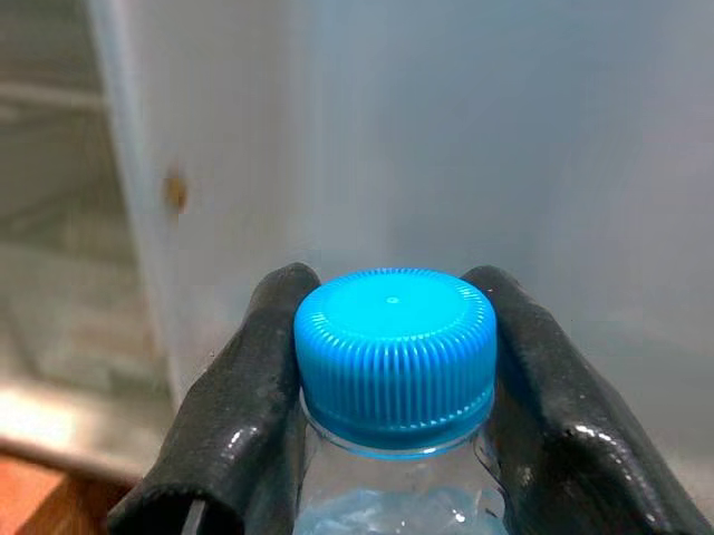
[request] Where along the depth axis is pixel column 441, row 354, counting from the camera? Tell me briefly.
[reply] 0.061 m, roughly.
[request] Depth ordering question: pixel column 392, row 455 in front of pixel column 153, row 93 relative to the camera? Reply YES or NO.
[reply] YES
[request] More than 0.1 m between the camera and pixel column 271, row 343? Reply YES or NO.
[reply] NO
[request] pixel column 328, row 329 further than 0.03 m from cam
Reply YES or NO.
[reply] YES
[request] At what distance from the camera does pixel column 337, row 415 appear? Tell me briefly.
[reply] Around 0.064 m.
[request] Range to pixel column 394, row 414? Tell me briefly.
[reply] Pixel column 394, row 414 sits about 0.061 m away.
